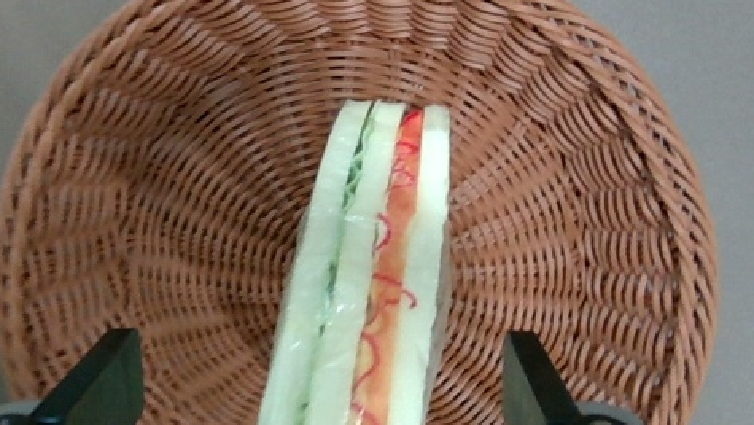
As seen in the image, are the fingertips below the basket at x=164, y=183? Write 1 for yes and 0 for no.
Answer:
1
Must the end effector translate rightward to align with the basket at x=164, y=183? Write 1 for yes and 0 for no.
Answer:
0
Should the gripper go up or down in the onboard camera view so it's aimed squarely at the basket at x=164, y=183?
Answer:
up
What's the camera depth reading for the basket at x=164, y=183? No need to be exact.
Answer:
286mm
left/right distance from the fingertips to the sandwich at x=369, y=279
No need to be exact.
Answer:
11mm right
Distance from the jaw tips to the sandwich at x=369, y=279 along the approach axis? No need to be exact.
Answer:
44mm
